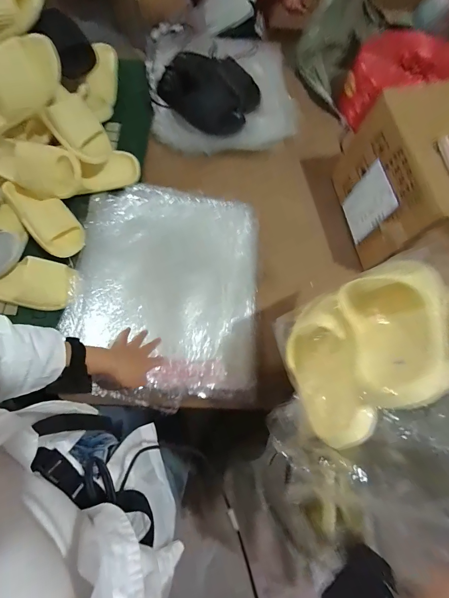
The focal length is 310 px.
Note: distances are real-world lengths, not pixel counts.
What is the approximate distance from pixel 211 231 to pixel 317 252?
18.40 inches

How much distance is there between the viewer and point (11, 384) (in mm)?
352

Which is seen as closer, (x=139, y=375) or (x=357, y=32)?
(x=139, y=375)

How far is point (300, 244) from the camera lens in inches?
41.16

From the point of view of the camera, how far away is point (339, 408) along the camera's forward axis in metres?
0.376

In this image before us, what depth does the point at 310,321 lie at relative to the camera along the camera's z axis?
1.506ft

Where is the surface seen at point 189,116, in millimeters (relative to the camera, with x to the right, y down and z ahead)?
(-98, -452, 783)

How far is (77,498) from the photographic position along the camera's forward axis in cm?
29.8

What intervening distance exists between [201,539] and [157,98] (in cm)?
131.9

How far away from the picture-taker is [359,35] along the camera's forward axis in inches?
39.34

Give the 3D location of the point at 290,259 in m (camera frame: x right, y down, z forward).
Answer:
(0.205, -0.127, 1.079)

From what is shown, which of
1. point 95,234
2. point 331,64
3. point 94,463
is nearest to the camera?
point 94,463

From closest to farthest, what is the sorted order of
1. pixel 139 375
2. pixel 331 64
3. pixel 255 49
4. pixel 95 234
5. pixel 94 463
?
pixel 94 463
pixel 139 375
pixel 95 234
pixel 255 49
pixel 331 64

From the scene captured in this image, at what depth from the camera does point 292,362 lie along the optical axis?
465 mm

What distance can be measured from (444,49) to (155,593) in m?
1.175

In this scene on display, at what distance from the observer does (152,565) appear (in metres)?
0.230

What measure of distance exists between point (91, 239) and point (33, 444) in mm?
480

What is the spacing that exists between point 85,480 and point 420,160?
703 millimetres

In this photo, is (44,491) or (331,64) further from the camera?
(331,64)

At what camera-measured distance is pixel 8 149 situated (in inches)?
24.37

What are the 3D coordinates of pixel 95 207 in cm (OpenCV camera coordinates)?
(-29.6, -20.3, 67.3)

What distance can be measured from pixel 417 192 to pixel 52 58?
28.28 inches

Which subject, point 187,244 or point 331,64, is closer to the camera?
point 187,244
